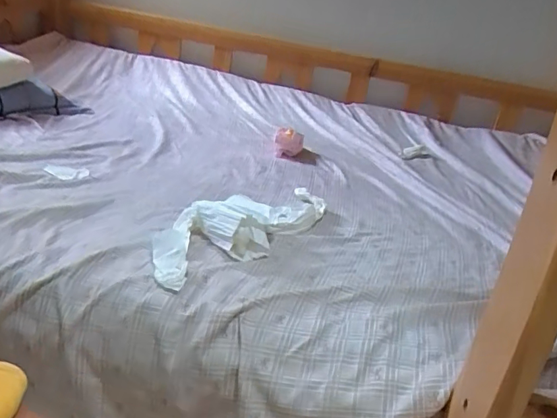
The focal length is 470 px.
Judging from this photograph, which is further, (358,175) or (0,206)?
(358,175)

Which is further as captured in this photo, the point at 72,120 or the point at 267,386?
the point at 72,120

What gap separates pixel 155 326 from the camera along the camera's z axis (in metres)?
0.619

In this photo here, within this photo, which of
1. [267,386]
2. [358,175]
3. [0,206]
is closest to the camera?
[267,386]

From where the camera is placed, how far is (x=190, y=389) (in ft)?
1.999

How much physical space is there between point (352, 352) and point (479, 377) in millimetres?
149

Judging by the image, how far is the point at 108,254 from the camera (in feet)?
2.379

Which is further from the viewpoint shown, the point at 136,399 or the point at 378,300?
the point at 378,300

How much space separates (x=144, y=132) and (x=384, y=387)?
1.174m

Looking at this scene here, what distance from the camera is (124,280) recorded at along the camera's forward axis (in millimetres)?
661

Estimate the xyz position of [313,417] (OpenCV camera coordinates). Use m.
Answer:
(0.042, 0.251, 0.563)

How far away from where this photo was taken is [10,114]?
1.271 meters

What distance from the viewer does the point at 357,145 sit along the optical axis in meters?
1.503

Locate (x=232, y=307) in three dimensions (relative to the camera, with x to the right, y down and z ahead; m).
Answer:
(-0.063, 0.135, 0.642)

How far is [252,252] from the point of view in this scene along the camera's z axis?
2.559 ft

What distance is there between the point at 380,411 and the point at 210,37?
1.581 metres

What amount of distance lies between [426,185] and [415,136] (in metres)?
0.477

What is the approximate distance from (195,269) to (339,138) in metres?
1.027

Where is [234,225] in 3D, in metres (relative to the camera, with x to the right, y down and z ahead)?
(-0.071, 0.027, 0.770)

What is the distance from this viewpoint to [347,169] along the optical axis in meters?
1.329

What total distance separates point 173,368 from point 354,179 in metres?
0.778

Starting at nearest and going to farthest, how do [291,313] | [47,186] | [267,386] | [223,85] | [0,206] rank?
1. [267,386]
2. [291,313]
3. [0,206]
4. [47,186]
5. [223,85]

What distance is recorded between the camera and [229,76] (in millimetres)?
2003
